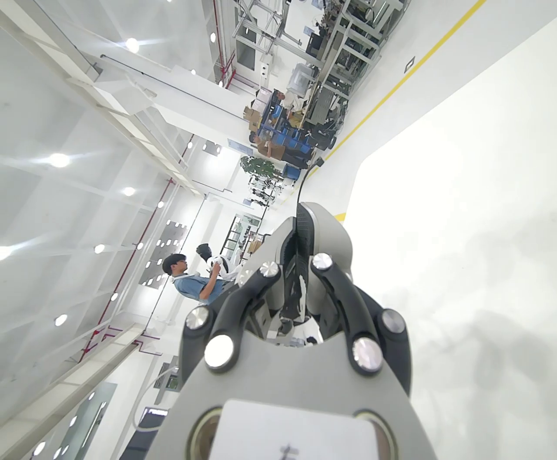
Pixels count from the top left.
(1) How far are point (381, 337) and point (101, 117) from each other (meters)?
Solution: 6.71
(2) Tell me if point (101, 117) is nearer to the camera than 7.1m. Reply YES or NO.
Solution: YES
(3) Which of these is closer to the viewer: point (511, 80) or point (381, 337)?
Solution: point (381, 337)
